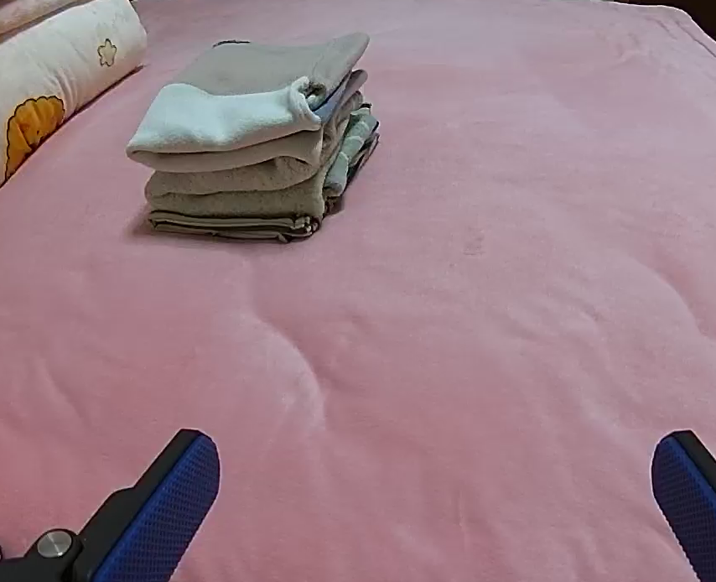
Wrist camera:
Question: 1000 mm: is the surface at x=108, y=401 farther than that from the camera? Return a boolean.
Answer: false

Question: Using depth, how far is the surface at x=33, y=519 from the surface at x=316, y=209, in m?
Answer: 0.414 m

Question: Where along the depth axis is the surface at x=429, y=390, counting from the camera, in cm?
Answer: 39.9 cm

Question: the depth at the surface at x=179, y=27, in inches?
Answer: 54.7 in

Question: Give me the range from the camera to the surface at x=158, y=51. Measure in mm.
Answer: 1219 mm

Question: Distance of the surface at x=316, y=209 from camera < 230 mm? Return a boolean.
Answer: false

